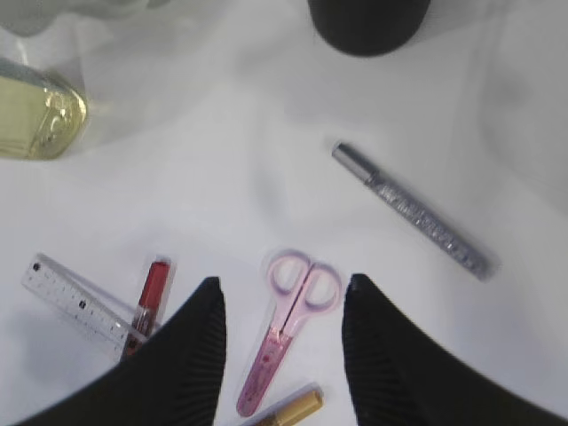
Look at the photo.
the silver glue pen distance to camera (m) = 0.290
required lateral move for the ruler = left
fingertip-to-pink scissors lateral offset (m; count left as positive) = -0.007
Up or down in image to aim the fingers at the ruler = down
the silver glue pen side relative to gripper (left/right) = right
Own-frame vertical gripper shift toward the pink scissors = down
